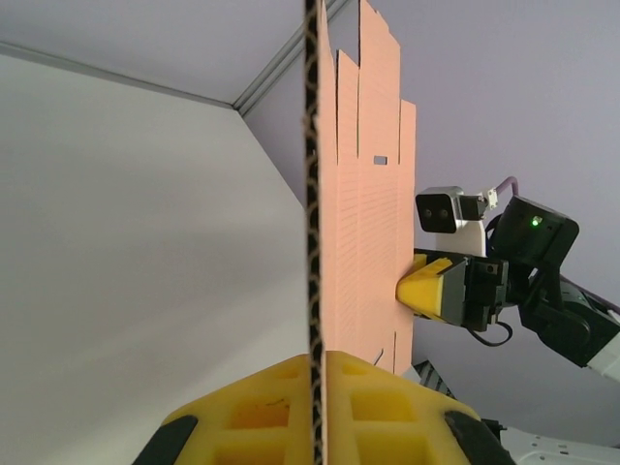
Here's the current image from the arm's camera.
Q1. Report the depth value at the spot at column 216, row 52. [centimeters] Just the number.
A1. 71.4

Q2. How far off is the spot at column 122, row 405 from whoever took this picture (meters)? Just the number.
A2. 0.325

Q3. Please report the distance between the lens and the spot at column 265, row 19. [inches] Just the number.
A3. 28.2

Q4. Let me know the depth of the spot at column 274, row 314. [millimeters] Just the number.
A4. 550

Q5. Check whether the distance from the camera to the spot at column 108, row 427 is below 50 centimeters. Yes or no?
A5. yes

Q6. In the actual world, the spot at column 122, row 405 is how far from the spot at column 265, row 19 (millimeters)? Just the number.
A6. 683

